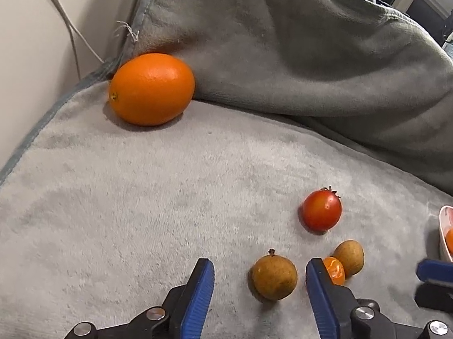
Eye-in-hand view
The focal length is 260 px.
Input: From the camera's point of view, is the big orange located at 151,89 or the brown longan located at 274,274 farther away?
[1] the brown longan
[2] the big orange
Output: [2]
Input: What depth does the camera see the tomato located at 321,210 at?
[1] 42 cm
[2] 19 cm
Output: [2]
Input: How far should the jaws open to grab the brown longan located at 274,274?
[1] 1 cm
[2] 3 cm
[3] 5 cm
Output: [2]
